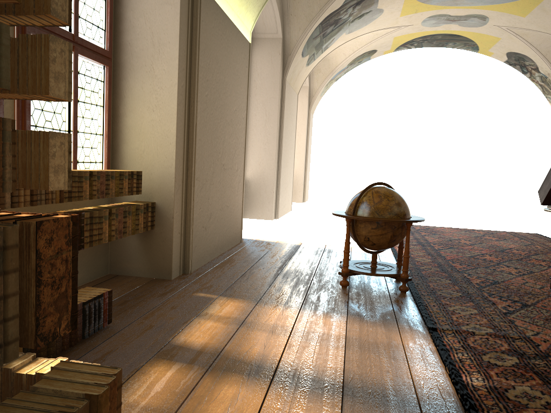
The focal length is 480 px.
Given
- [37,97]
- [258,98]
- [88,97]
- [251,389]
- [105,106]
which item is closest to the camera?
[37,97]

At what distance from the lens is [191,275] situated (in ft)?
21.9

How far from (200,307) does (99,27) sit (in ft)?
11.9

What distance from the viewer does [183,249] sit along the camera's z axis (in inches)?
266

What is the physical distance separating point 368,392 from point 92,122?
4484 millimetres

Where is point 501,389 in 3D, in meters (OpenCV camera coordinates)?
(1.67, 1.29, 3.53)

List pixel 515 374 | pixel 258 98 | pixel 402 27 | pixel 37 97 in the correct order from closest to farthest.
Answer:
1. pixel 37 97
2. pixel 515 374
3. pixel 258 98
4. pixel 402 27

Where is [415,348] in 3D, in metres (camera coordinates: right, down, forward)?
(1.27, 1.21, 4.33)

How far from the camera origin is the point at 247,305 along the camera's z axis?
5.38m

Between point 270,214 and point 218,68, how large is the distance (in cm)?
706

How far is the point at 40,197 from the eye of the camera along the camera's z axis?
399 centimetres

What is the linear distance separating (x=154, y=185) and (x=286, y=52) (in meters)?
8.95

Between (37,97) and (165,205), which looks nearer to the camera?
(37,97)

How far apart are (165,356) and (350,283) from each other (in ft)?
11.4

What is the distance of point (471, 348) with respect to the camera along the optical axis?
4345mm

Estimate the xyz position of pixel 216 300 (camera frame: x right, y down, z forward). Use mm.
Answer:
(-681, 981, 5513)

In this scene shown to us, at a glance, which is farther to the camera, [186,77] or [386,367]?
[186,77]

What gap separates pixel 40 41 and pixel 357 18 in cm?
1516

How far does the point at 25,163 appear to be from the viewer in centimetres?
215

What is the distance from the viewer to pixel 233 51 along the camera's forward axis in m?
8.30

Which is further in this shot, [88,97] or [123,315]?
[88,97]

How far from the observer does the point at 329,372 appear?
374 centimetres

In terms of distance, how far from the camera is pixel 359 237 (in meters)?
6.49
